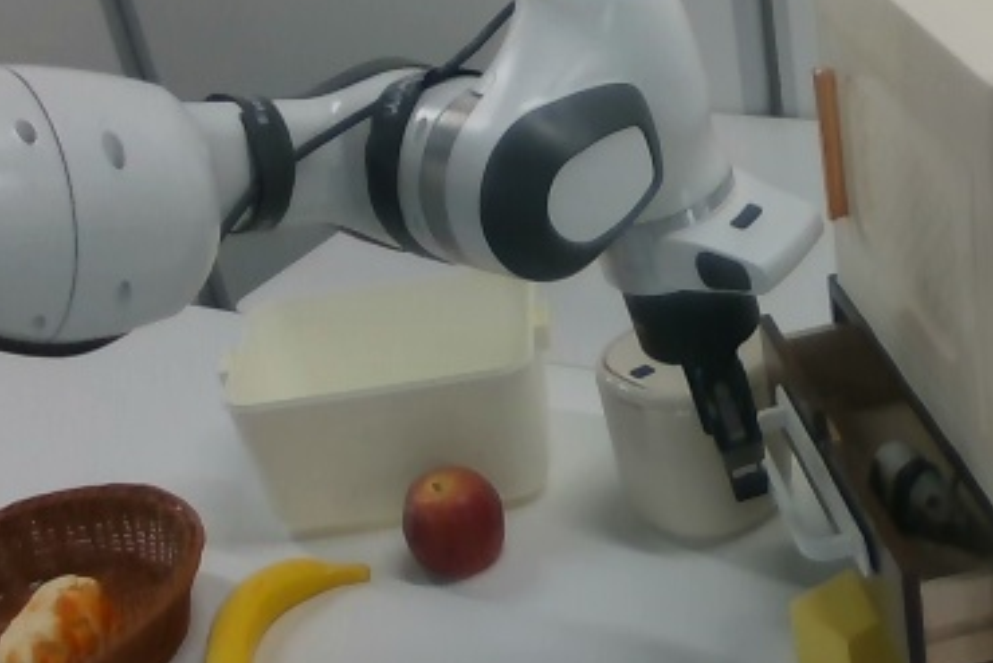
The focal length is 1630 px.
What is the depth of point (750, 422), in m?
0.942
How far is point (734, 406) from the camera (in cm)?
94.3
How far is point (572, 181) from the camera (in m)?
0.783
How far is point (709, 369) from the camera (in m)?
0.935
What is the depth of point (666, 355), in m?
0.934
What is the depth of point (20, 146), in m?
0.590
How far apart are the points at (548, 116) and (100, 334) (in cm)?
24.2
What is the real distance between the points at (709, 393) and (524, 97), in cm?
22.6
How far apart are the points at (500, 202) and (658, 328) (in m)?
0.171
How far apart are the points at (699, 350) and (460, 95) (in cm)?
20.6
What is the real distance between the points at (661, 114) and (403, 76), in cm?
13.5
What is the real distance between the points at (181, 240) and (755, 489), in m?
0.463
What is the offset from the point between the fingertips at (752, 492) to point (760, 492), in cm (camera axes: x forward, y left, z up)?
-1.3, -0.5, 0.0
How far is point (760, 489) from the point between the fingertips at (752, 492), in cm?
1.7
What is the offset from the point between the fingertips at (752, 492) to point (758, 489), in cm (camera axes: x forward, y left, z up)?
-1.7, -0.3, 0.2
